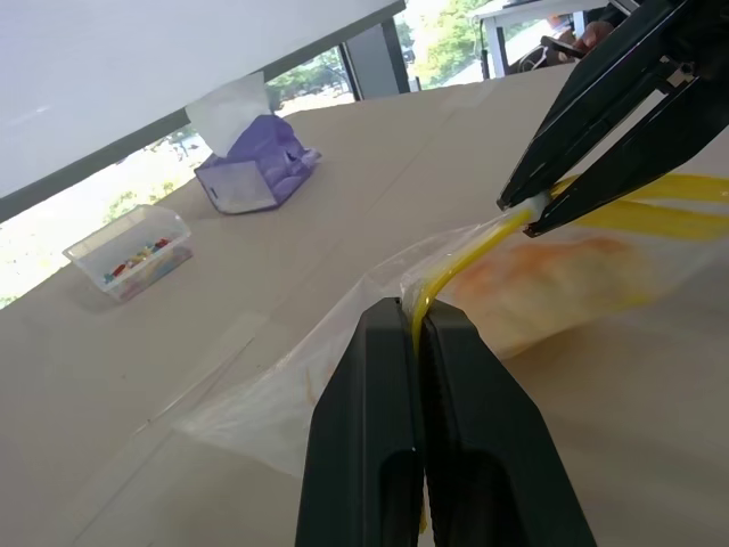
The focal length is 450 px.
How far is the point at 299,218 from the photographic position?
0.437 m

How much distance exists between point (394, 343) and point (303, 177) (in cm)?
45.1

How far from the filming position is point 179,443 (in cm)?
24.6

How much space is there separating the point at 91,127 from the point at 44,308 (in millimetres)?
368

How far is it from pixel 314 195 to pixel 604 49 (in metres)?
0.364

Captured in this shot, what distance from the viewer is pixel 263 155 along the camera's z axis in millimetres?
453

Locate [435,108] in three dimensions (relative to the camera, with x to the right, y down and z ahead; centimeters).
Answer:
(9.2, -21.3, 56.5)

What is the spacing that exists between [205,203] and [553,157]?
49.8 cm

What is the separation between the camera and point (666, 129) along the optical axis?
0.407 feet

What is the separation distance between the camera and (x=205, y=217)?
1.704 ft

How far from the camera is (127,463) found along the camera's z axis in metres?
0.248

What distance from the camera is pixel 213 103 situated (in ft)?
1.511

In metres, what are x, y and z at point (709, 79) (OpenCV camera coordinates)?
(0.093, -0.053, 0.118)

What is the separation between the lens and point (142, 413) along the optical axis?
277 mm

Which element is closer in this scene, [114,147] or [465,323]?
[465,323]

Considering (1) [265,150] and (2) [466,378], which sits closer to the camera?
(2) [466,378]

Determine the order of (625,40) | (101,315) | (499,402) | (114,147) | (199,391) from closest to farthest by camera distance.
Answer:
(499,402) → (625,40) → (199,391) → (101,315) → (114,147)

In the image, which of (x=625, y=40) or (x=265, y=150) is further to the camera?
(x=265, y=150)

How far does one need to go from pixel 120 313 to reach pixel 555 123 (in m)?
0.392

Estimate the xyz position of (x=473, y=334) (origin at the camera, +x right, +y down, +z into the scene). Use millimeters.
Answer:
(19, 10, 77)

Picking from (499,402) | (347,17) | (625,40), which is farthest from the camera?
(347,17)

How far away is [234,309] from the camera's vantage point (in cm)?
33.9
